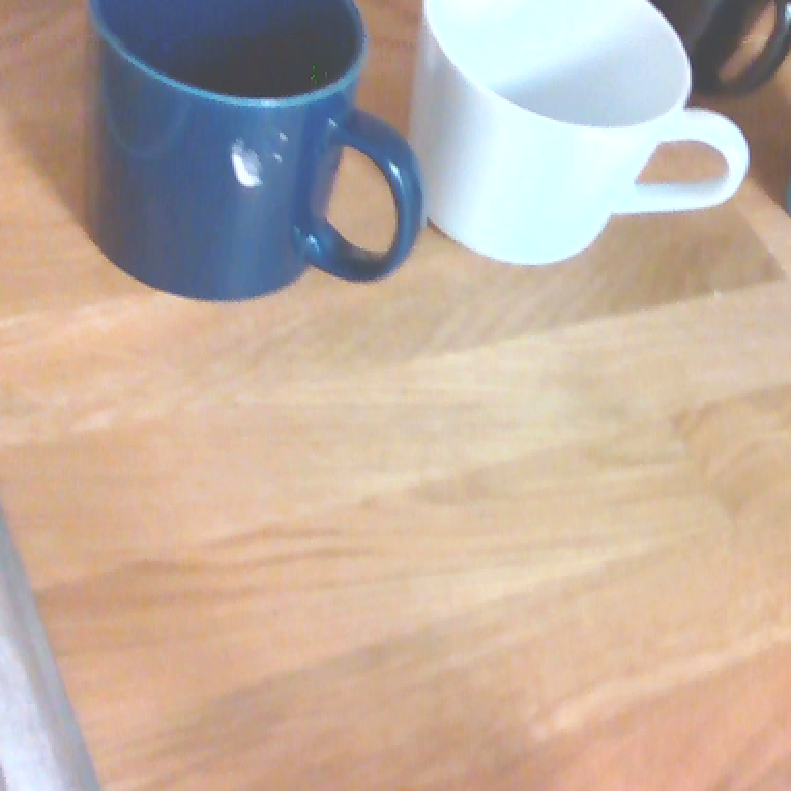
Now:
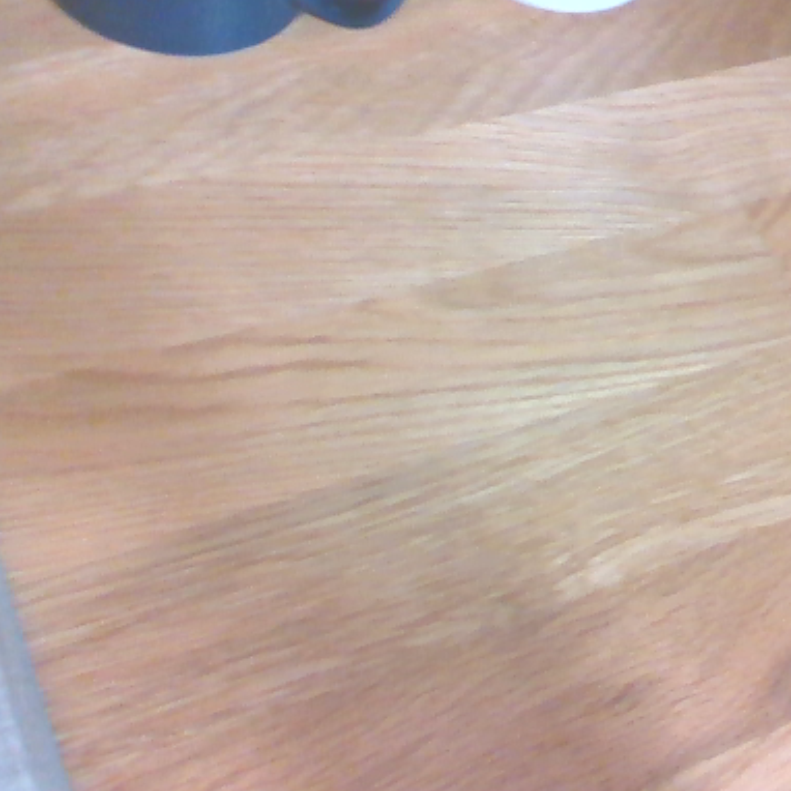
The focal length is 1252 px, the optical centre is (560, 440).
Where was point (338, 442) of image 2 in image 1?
[349, 616]
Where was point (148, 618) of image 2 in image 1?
[200, 765]
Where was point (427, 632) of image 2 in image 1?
[426, 773]
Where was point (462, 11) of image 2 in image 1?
[439, 264]
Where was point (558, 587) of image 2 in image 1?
[531, 733]
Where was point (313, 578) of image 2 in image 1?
[332, 730]
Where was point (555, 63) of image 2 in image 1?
[513, 304]
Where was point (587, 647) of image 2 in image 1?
[556, 783]
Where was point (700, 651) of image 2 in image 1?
[648, 785]
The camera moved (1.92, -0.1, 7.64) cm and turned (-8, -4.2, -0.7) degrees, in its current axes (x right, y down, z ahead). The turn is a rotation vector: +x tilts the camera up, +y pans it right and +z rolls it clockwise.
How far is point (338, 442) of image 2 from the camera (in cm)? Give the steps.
Same point in image 1: (349, 616)
Lens distortion: small
Without the rotation = (349, 616) rotated by (8, 4.2, 0.7) degrees = (443, 437)
Disparity in x = 443 - 338 = 105 px
Pixels from centre = 443 - 560 = -117 px
Depth = (focal length * move right - pixels from centre * move ahead) / disparity = (1252 * 1.92 - (-117) * 7.64) / 105 = (2403.84 - (-893.88)) / 105 = 3297.72 / 105 = 31.4 cm
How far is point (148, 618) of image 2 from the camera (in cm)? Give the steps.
Same point in image 1: (200, 765)
Lens distortion: small
Without the rotation = (200, 765) rotated by (8, 4.2, 0.7) degrees = (303, 576)
Disparity in x = 303 - 148 = 155 px
Pixels from centre = 303 - 560 = -257 px
Depth = (focal length * move right - pixels from centre * move ahead) / disparity = (1252 * 1.92 - (-257) * 7.64) / 155 = (2403.84 - (-1963.48)) / 155 = 4367.32 / 155 = 28.2 cm
